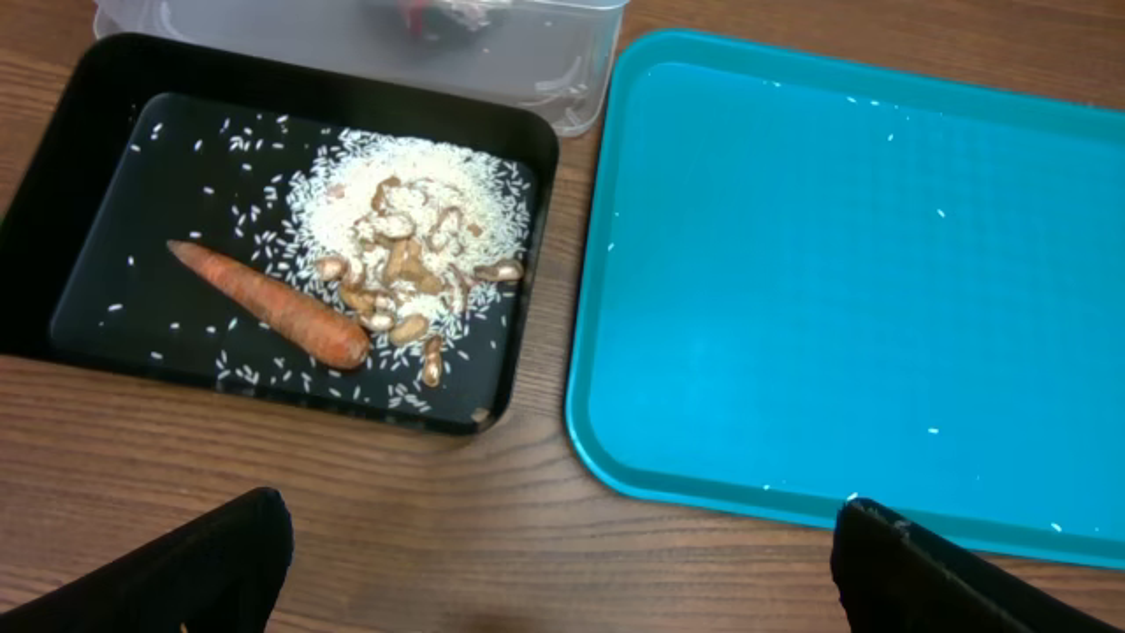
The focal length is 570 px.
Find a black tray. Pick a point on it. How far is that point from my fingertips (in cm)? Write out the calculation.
Where the fingertips would meet: at (558, 520), depth ≈ 9.5 cm
Black tray: at (146, 80), depth ≈ 33.9 cm
Ahead = object depth - fingertip depth = 33.9 - 9.5 = 24.4 cm
Right of the fingertips ≈ -25.0 cm
Down from the fingertips ≈ -17.7 cm
Total distance = √(ahead² + right² + down²) = √(24.4² + (-25.0)² + (-17.7)²) = 39.2 cm
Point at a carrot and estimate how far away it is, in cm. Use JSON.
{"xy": [303, 319], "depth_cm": 29.7}
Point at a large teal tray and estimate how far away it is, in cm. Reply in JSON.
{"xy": [849, 334], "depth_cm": 34.8}
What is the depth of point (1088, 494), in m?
0.335
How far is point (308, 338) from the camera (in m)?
0.297
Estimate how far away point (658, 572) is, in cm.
30.6
